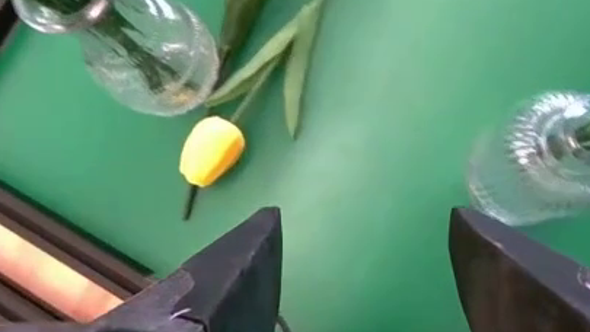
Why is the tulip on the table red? The tulip isn't red; it is yellow.
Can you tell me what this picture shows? A gripper with two dark fingers is over a green surface with a yellow tulip and two clear glass vases on it.
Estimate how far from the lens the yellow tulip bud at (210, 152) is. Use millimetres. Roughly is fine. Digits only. 302
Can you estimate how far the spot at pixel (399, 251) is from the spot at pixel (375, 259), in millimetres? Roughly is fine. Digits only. 17
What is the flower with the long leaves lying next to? It is lying next to a clear glass vase.
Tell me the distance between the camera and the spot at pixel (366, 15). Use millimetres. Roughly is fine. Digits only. 328
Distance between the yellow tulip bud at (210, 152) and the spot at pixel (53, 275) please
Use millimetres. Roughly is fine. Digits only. 138
